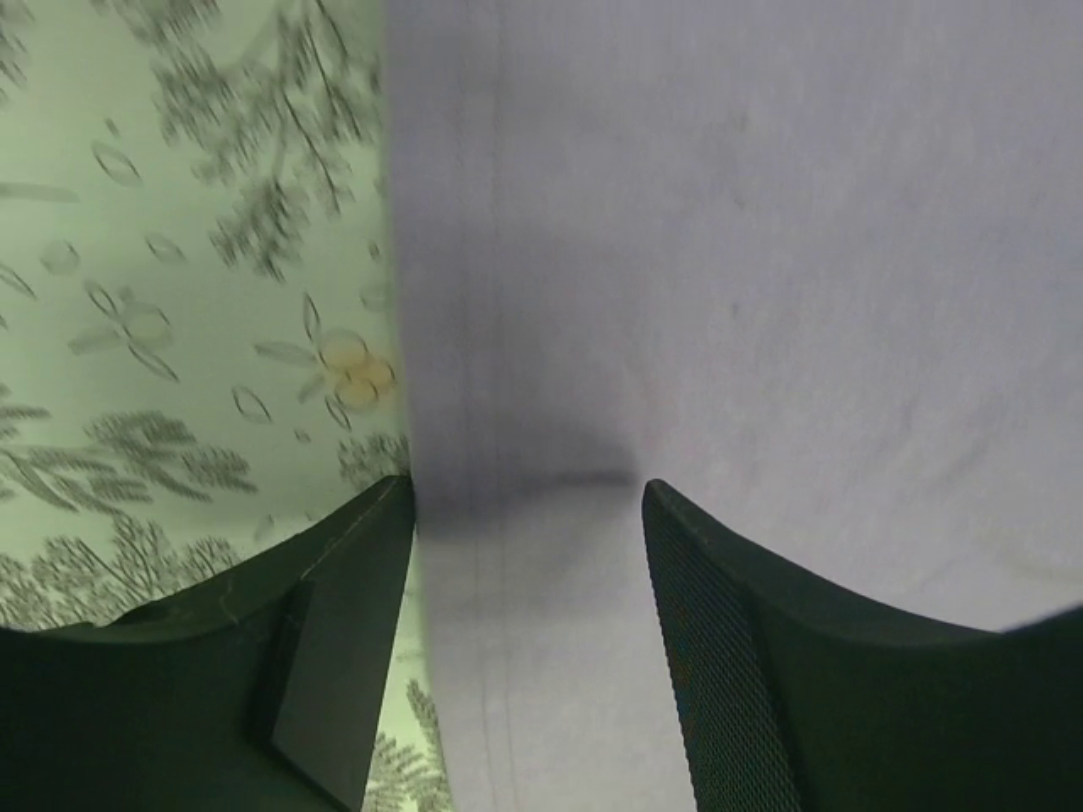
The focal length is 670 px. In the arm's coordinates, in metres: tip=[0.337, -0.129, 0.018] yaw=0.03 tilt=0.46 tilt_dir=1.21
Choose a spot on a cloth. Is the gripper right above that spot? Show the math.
Cloth: at (747, 252)
Spot straight below the gripper: (518, 480)
Gap right in the image ≈ 0.048 m
Gap up in the image ≈ 0.052 m
Image right, in the arm's axes = (cos(yaw), sin(yaw)) = (cos(0.03), sin(0.03)) = (1.000, 0.030)
Image up, in the arm's axes = (-sin(yaw), cos(yaw)) = (-0.030, 1.000)
Move = gap right × image right + gap up × image up = 0.048 × (1.000, 0.030) + 0.052 × (-0.030, 1.000) = (0.046, 0.053) m
New position = tip + move = (0.337, -0.129) + (0.046, 0.053) = (0.383, -0.076) m
Distance to move = √(0.046² + 0.053²) = 0.070 m
Lined up (within 0.02 m)? 0.070 ≥ 0.02, so no
